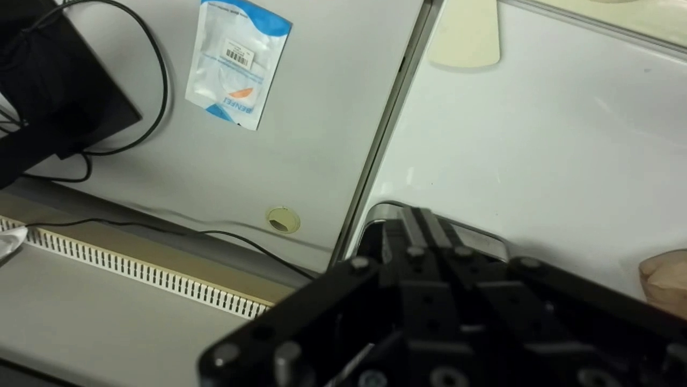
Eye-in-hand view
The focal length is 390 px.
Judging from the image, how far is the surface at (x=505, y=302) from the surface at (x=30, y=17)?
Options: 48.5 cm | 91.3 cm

91.3 cm

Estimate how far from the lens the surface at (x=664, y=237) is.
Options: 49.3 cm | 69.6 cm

49.3 cm

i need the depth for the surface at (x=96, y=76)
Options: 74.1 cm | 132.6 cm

74.1 cm

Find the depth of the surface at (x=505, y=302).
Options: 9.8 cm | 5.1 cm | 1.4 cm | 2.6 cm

9.8 cm

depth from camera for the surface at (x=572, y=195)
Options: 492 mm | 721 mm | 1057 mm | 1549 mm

492 mm

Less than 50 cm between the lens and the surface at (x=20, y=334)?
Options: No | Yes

No

